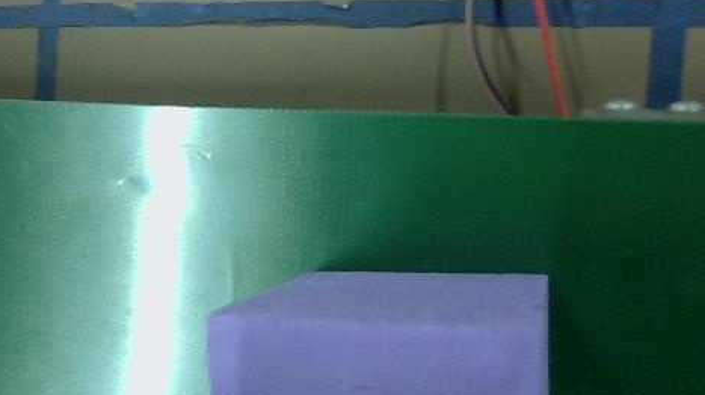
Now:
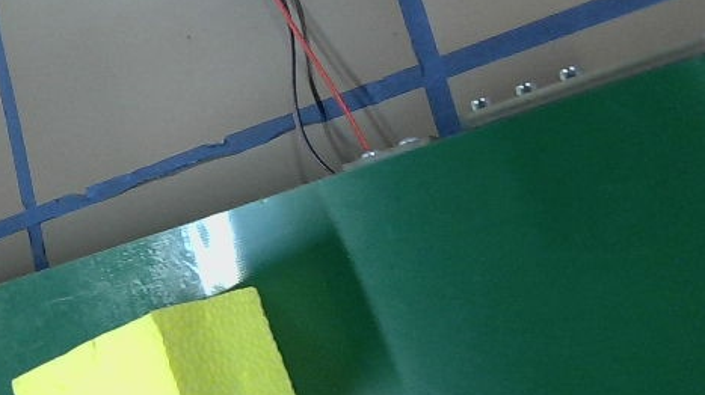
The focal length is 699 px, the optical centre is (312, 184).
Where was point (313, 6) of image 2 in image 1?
out of view
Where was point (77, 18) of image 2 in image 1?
out of view
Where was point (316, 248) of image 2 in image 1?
[504, 204]
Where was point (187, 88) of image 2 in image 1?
out of view
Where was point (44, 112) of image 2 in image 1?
out of view
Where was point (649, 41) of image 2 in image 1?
out of view
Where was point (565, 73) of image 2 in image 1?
out of view
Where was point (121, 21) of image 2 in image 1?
out of view
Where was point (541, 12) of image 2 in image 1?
out of view
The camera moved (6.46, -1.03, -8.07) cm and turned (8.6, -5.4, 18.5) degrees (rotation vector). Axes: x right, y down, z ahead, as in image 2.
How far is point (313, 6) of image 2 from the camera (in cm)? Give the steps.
In image 1: out of view, so can't triangulate
Estimated depth ~ 32.2 cm
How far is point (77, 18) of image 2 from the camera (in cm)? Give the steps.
In image 1: out of view, so can't triangulate
Estimated depth ~ 38.0 cm
